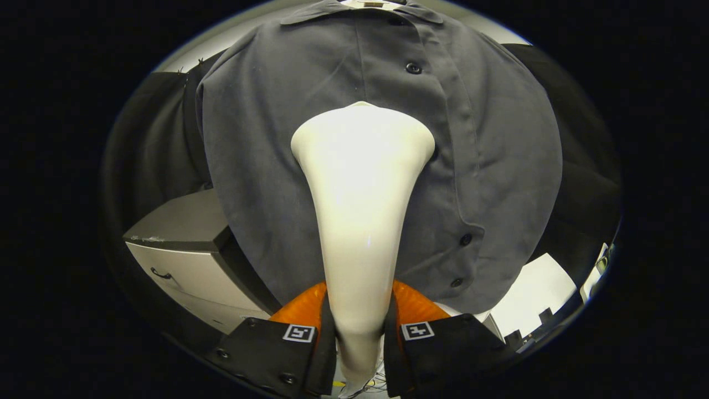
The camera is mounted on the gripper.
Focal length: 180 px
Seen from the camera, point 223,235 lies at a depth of 15 centimeters.
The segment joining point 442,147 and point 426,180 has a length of 4 centimeters.
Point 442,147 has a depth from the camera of 13 centimeters.
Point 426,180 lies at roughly 14 centimeters from the camera.
